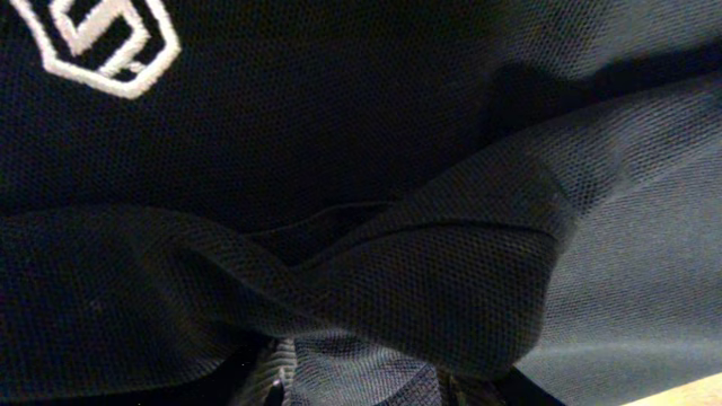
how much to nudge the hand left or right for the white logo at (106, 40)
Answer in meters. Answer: 0.042 m left.
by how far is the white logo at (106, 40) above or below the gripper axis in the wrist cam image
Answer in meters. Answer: 0.070 m up.
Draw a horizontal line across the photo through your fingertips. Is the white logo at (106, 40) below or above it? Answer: Above.
